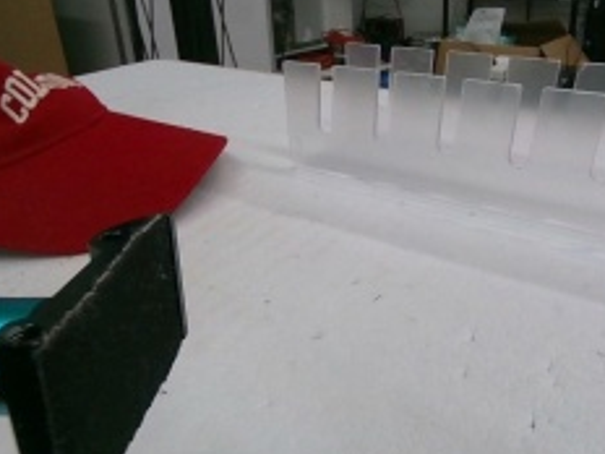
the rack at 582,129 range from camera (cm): 23.8
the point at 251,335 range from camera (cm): 21.3
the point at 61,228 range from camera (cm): 29.3
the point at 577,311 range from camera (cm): 20.4
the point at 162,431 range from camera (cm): 17.5
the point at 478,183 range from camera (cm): 28.2
